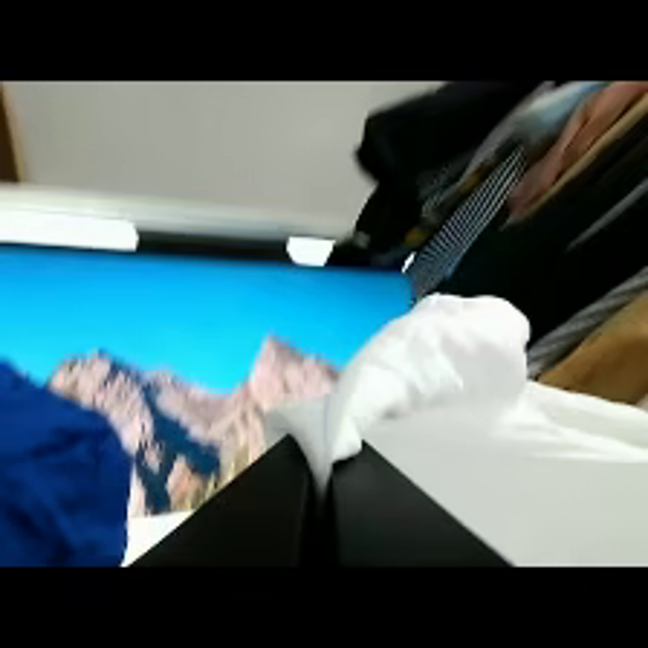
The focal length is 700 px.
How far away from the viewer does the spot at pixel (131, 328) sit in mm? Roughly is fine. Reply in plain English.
776 mm or so.
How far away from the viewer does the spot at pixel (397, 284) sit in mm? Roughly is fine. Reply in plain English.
1055 mm or so.
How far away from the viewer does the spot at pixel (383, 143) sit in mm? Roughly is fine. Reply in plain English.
900 mm or so.
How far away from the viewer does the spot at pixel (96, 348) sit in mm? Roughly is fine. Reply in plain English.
737 mm or so.
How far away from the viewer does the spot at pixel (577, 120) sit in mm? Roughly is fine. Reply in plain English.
1050 mm or so.
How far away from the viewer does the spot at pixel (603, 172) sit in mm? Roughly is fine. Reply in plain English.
1032 mm or so.
